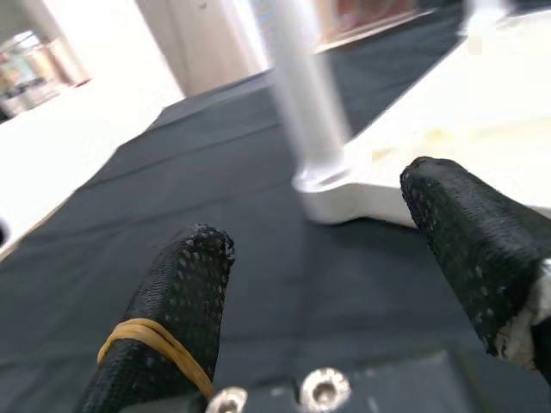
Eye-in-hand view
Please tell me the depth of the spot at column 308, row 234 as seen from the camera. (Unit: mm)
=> Around 272 millimeters.
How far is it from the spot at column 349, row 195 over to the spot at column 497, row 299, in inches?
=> About 7.6 inches.
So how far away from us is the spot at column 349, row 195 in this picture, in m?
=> About 0.256 meters.
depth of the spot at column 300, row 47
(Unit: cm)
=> It's roughly 22.2 centimeters from the lens.
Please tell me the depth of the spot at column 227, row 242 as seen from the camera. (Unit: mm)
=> 98 millimeters or so.
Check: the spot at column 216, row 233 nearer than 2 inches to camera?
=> no
